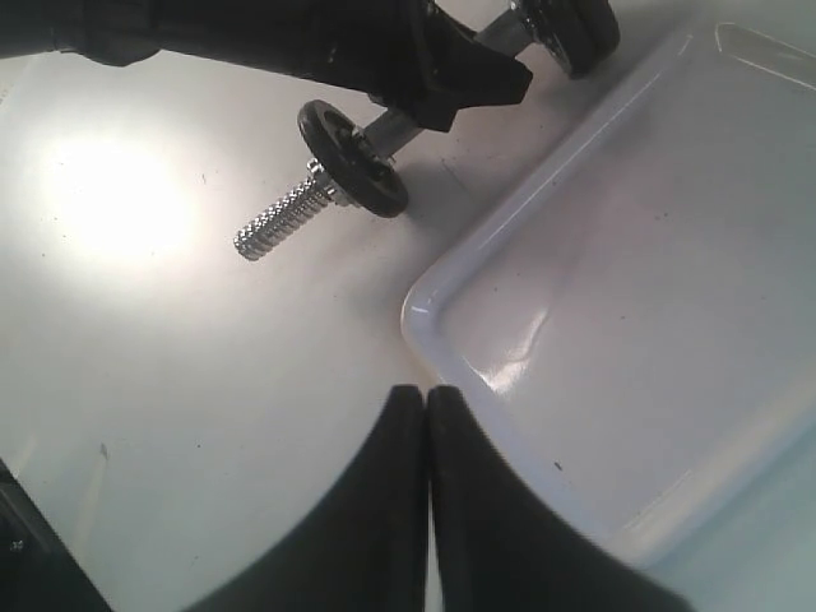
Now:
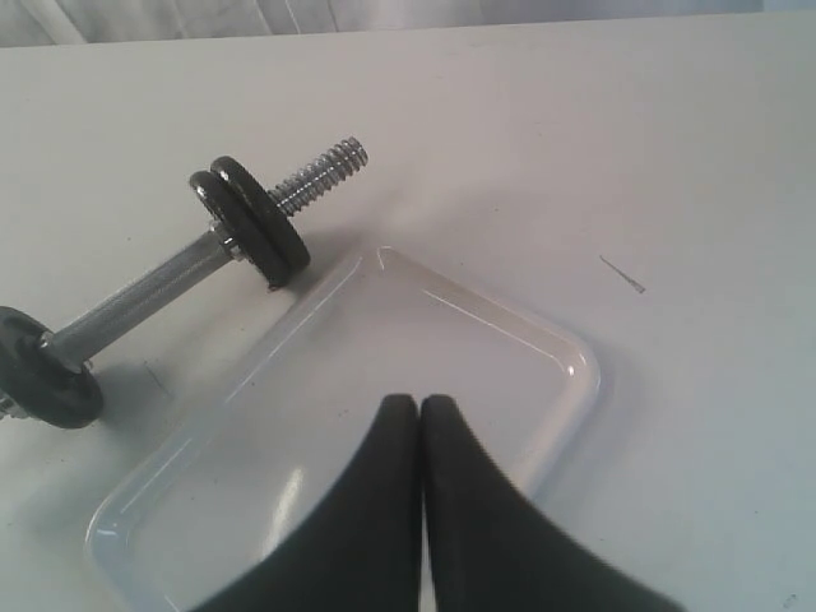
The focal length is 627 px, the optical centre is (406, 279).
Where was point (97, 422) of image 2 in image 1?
[403, 215]
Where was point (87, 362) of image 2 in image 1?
[390, 158]
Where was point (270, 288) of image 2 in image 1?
[573, 76]
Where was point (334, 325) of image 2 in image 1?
[650, 119]
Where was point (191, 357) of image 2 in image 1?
[489, 155]
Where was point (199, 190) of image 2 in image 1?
out of view
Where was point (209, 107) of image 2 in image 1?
out of view
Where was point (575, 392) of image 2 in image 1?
out of view
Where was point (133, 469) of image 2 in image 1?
[438, 259]
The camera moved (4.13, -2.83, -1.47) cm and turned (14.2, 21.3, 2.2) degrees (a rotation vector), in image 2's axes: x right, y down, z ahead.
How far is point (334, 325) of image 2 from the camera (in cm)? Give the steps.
Same point in image 1: (650, 119)
Lens distortion: small
With the camera's turn undone = (650, 119) rotated by (-14.2, -21.3, -2.2) degrees = (398, 280)
Parallax in x = 398 - 334 = 64 px
Pixels from centre = 398 - 406 = -8 px
Depth = (focal length · move right - pixels from centre · move ahead) / parallax = (627 · 4.13 - (-8) · (-1.47)) / 64 = (2589.51 - 11.76) / 64 = 2577.75 / 64 = 40.3 cm
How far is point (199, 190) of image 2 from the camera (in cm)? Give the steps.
Same point in image 1: out of view, so can't triangulate
Estimated depth ≈ 38.5 cm
